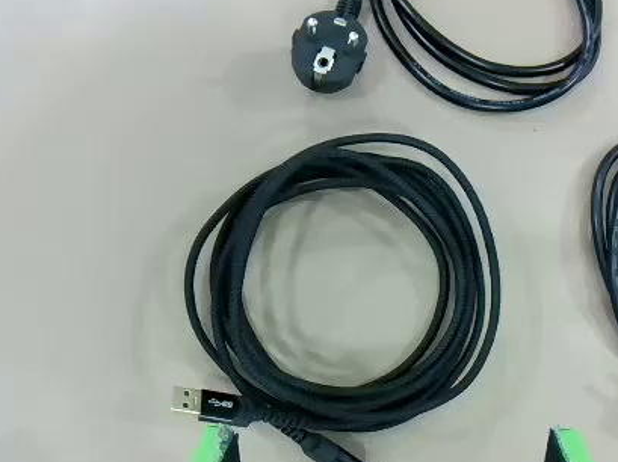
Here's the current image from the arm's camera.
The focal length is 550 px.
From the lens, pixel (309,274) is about 26 centimetres away.
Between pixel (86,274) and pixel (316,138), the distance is 13 centimetres.
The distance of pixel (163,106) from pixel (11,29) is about 12 centimetres.
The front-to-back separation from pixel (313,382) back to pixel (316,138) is 4 centimetres.
